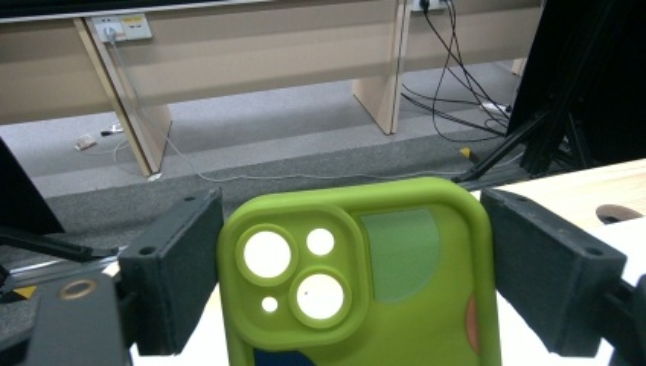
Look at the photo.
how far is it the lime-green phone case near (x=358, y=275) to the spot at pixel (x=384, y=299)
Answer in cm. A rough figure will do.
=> Roughly 1 centimetre.
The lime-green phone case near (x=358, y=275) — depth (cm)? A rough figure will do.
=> 9 centimetres.
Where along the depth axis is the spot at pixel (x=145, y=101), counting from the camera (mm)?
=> It's roughly 1420 millimetres from the lens.
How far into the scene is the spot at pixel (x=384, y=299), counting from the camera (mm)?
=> Approximately 90 millimetres.
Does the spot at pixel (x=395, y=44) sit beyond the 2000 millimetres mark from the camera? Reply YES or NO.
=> NO.
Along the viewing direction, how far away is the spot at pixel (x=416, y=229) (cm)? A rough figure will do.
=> Estimated at 9 centimetres.
